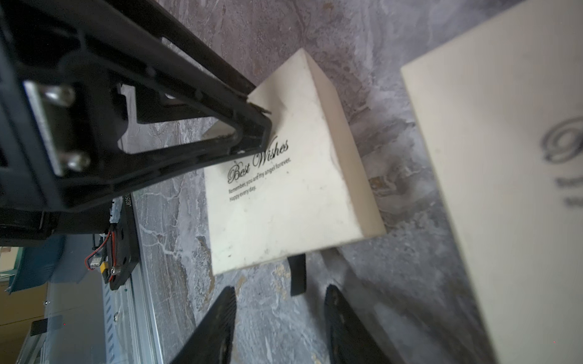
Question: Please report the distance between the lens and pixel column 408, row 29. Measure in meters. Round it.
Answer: 0.10 m

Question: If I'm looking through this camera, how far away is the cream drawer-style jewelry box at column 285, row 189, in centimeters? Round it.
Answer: 9 cm

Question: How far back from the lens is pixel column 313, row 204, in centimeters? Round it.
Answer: 8 cm

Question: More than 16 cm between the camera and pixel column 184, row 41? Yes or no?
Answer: no

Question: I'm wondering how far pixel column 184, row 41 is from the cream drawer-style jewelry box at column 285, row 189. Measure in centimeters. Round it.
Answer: 9 cm

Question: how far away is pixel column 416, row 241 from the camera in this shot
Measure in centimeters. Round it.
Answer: 9 cm

